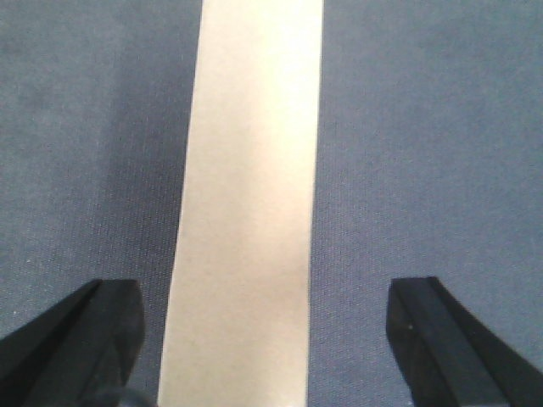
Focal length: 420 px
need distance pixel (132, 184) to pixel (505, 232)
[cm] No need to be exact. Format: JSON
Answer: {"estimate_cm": 29}
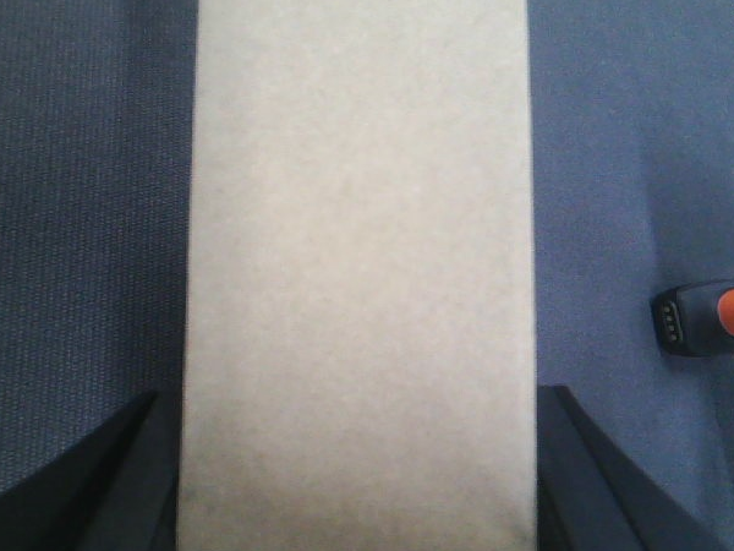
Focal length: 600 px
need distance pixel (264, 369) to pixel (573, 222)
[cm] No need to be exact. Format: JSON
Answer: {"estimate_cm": 35}
